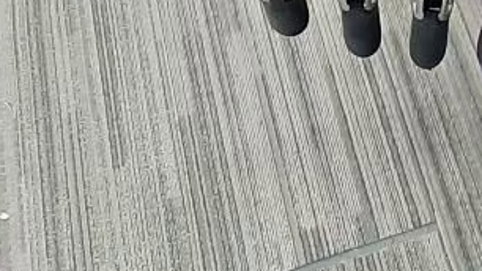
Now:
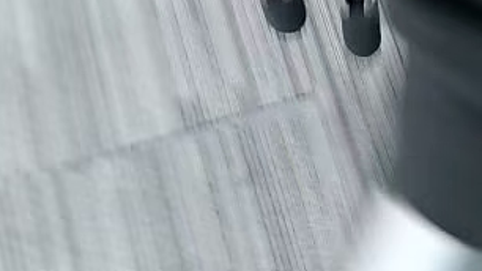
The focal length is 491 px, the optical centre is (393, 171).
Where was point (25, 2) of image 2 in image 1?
[170, 138]
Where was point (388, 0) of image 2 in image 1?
on the gripper
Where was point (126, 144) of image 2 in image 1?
out of view
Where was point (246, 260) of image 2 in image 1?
out of view
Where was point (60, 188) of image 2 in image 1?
out of view
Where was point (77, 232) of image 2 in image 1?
out of view
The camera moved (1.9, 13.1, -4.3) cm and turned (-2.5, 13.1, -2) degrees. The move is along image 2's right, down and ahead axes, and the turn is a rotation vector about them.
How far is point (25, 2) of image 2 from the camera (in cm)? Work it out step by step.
Match in image 1: (170, 138)
Lens distortion: small
Corrected for the turn = (170, 138) rotated by (2.5, -13.1, 2) degrees = (16, 99)
Parallax in y = 99 - 2 = 97 px
Pixels from centre = 99 - 171 = -72 px
Depth = (focal length * move down - pixels from centre * move ahead) / parallax = (491 * 13.1 - (-72) * (-4.3)) / 97 = (6432.1 - 309.6) / 97 = 6122.5 / 97 = 63.1 cm
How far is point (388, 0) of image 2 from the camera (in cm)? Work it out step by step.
Match in image 1: it moves with the camera, so can't triangulate
Estimated depth ~ 7.2 cm
